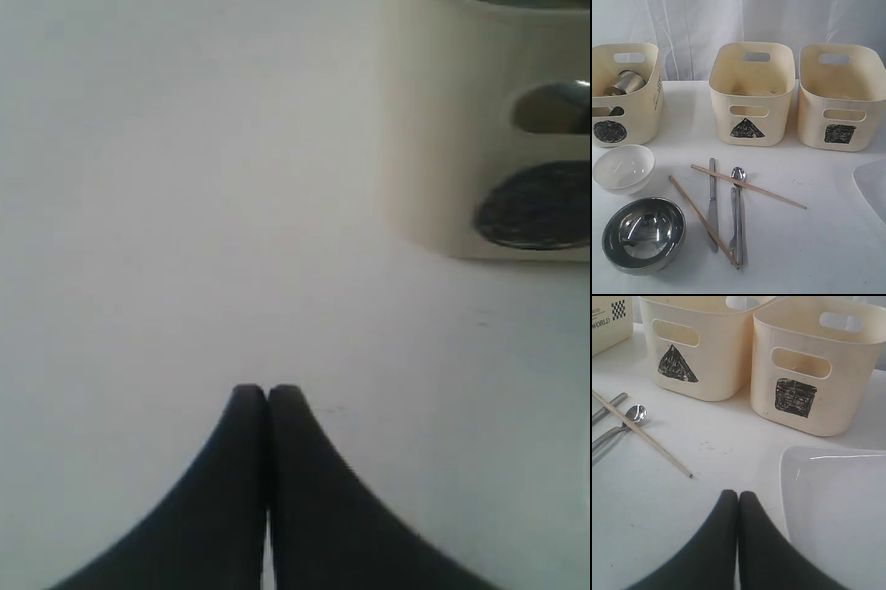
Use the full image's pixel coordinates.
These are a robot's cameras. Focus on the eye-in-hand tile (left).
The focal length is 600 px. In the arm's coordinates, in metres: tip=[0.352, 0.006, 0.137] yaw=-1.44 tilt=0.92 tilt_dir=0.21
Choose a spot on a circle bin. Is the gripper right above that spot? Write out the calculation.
Circle bin: at (519, 136)
Spot straight below the gripper: (295, 533)
Gap right in the picture ≈ 0.080 m
Gap up in the picture ≈ 0.105 m
Picture right, in the arm's axes = (cos(yaw), sin(yaw)) = (cos(-1.44), sin(-1.44)) = (0.130, -0.991)
Picture up, in the arm's axes = (-sin(yaw), cos(yaw)) = (0.991, 0.130)
Move = gap right × picture right + gap up × picture up = 0.080 × (0.130, -0.991) + 0.105 × (0.991, 0.130) = (0.114, -0.066) m
Target = tip + move = (0.352, 0.006) + (0.114, -0.066) = (0.466, -0.060) m
Distance to move = √(0.114² + (-0.066)²) = 0.132 m
Lined up (within 0.02 m)? 0.132 ≥ 0.02, so no
